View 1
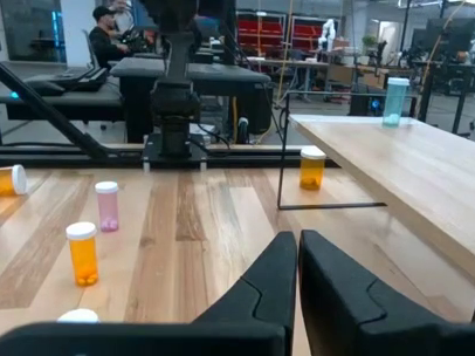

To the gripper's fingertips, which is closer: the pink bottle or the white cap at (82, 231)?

white cap

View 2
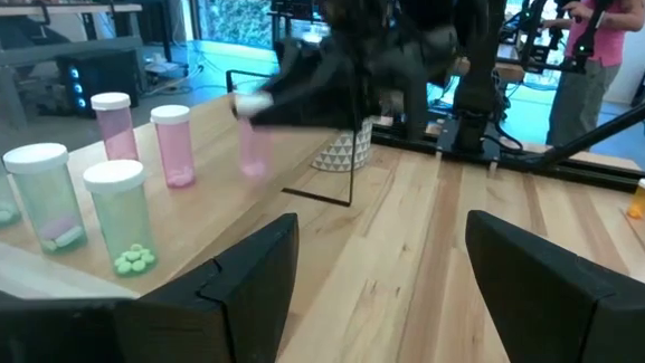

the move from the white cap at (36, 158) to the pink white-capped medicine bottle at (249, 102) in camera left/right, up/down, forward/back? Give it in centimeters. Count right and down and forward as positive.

9.4, -4.2, 7.2

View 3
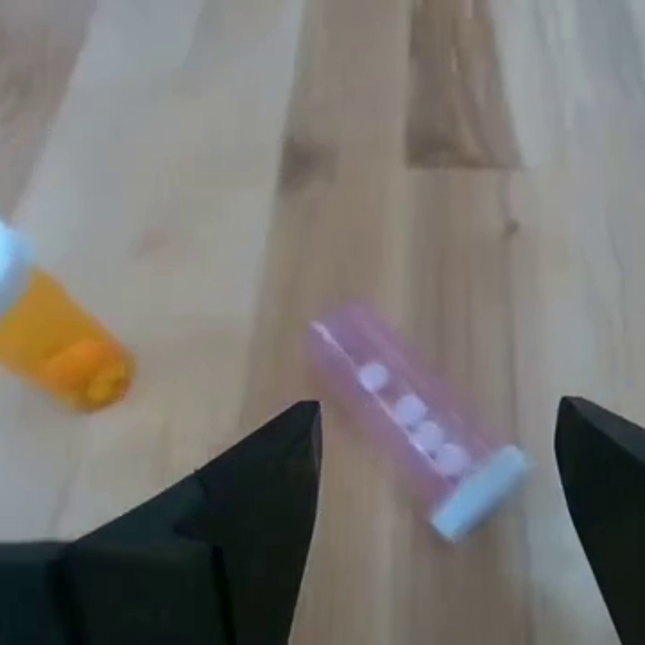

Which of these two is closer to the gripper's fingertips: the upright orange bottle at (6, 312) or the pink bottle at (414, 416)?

pink bottle

